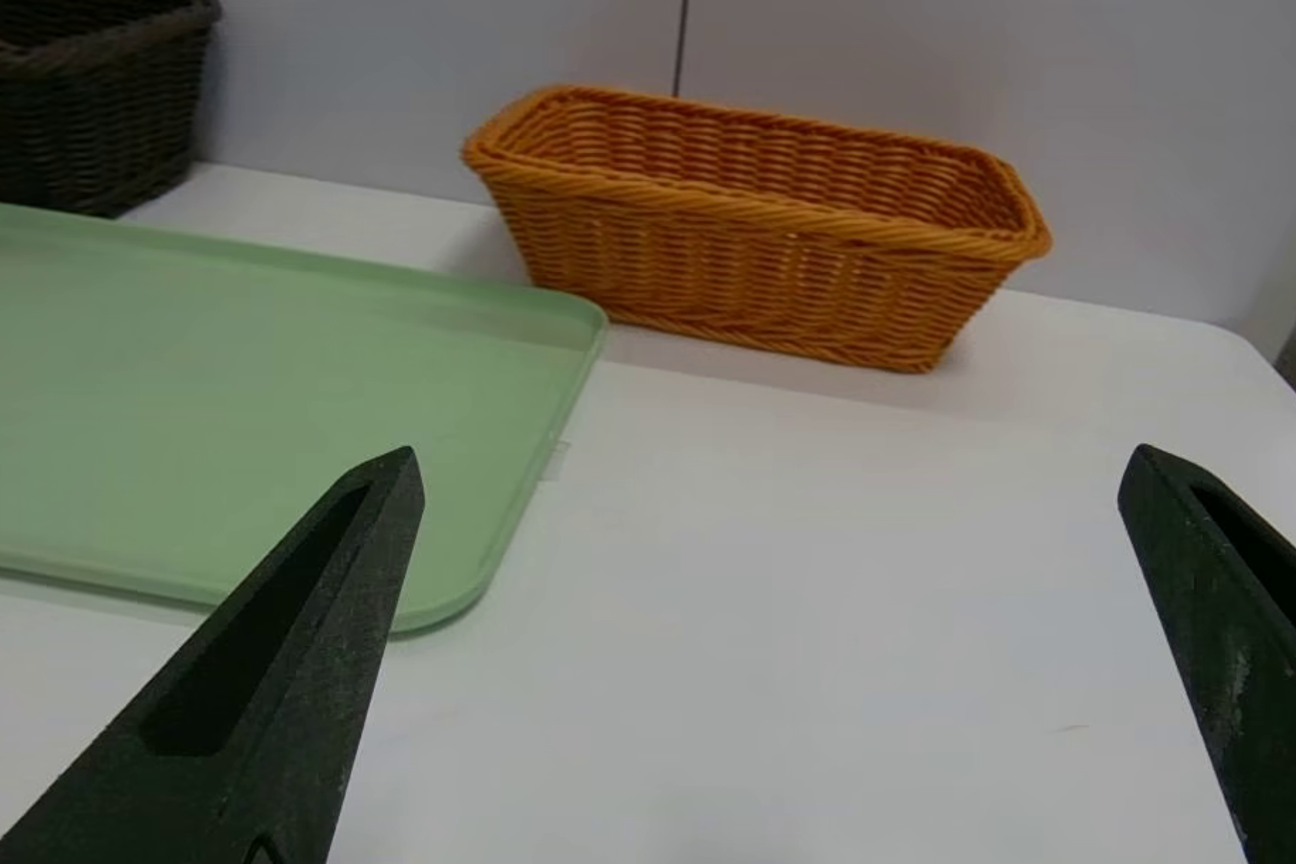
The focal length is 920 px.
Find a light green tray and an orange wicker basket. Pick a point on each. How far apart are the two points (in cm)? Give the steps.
Light green tray: pixel (87, 391), depth ≈ 37.9 cm
Orange wicker basket: pixel (791, 235), depth ≈ 43.5 cm
Offset across the image ≈ 30.9 cm
Depth offset = 43.5 - 37.9 = 5.6 cm
Distance = sqrt(offset across the image^2 + depth offset^2) = sqrt(30.9^2 + 5.6^2) = 31.4 cm
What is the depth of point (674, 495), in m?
0.37
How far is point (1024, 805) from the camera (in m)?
0.27
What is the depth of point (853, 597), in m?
0.34
